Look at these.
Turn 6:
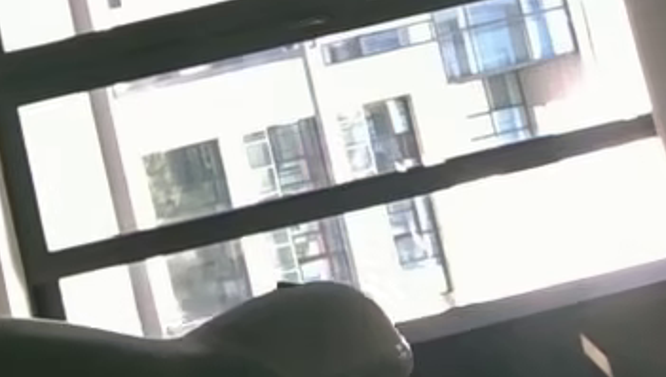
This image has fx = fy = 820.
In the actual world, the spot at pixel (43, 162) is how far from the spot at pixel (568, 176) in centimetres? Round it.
137 cm
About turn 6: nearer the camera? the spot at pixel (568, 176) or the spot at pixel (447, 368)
the spot at pixel (447, 368)
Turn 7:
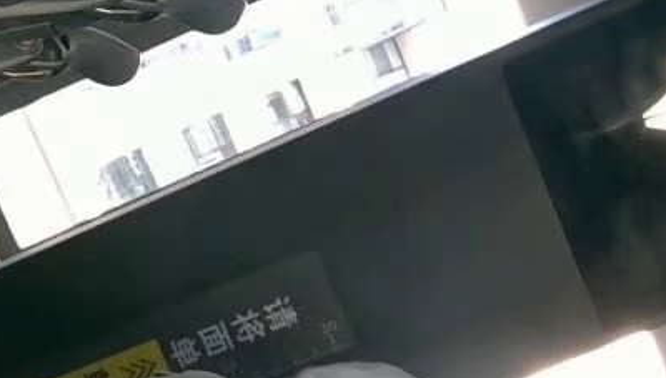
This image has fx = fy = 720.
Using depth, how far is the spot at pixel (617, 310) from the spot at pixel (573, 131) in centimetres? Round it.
8 cm
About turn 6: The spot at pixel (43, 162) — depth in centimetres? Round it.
215 cm
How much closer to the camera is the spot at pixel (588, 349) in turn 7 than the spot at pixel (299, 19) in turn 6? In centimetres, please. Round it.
176 cm
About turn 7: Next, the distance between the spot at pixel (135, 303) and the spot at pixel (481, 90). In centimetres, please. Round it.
17 cm
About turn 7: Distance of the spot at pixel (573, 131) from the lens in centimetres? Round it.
32 cm
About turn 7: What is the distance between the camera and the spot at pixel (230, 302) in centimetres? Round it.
31 cm
